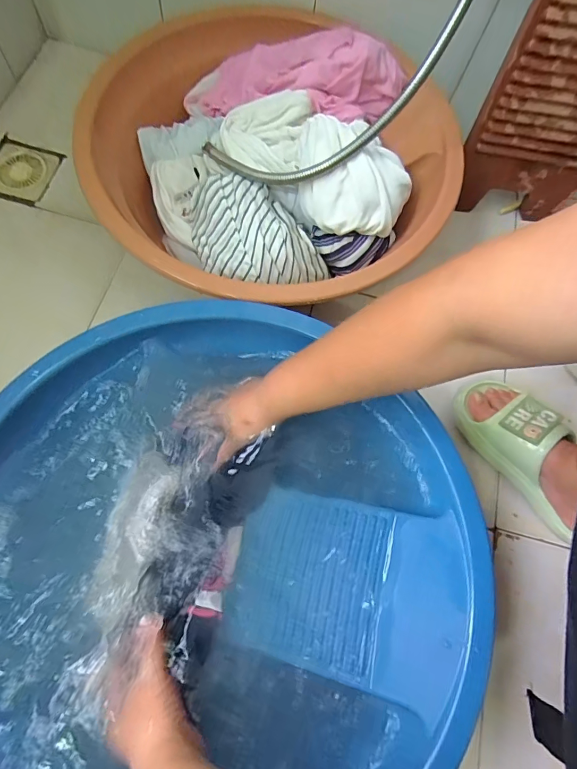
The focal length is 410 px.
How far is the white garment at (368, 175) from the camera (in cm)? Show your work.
Edges: (361, 120), (361, 234)
Physical size ≈ 14.3 cm
Apparent size = 234 − 120 = 114 px
Distance = focal length × physical size / apparent size = 410 × 14.3 / 114 = 51.4 cm
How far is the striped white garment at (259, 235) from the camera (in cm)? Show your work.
Edges: (194, 250), (317, 250)
Physical size ≈ 15.7 cm
Apparent size = 317 − 194 = 123 px
Distance = focal length × physical size / apparent size = 410 × 15.7 / 123 = 52.3 cm
